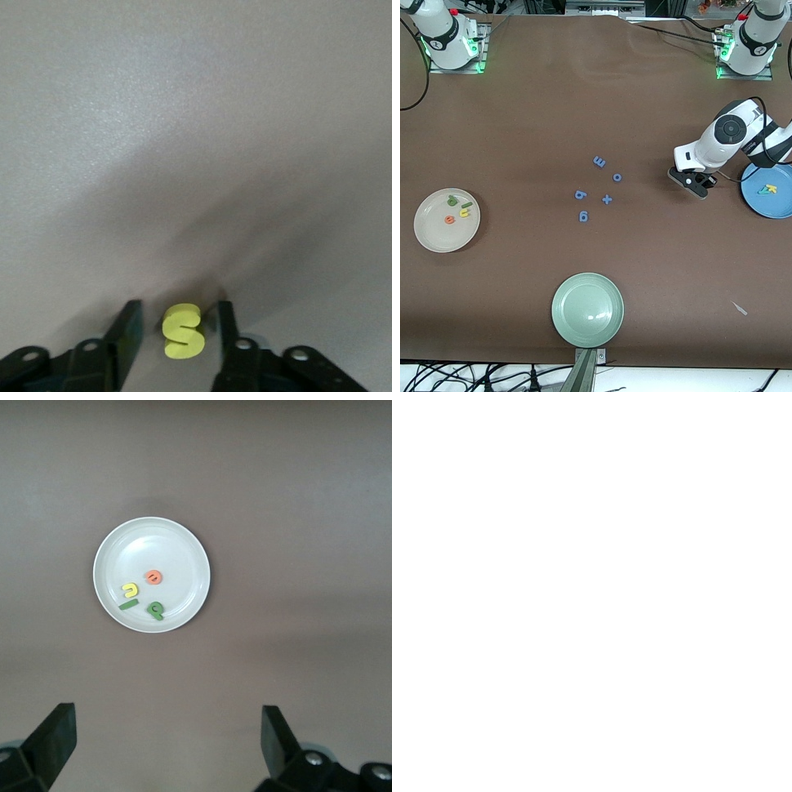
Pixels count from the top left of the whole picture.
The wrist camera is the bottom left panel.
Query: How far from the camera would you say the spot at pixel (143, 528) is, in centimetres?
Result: 53.4 centimetres.
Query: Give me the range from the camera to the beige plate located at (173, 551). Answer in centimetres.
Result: Estimated at 54.8 centimetres.
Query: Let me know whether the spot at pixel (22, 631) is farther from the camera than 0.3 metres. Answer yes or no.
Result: yes
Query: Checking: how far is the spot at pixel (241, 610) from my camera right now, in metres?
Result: Roughly 0.574 metres from the viewpoint.
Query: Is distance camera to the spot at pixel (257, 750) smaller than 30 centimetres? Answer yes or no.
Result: no
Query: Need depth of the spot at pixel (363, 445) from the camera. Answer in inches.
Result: It's 20.7 inches away.
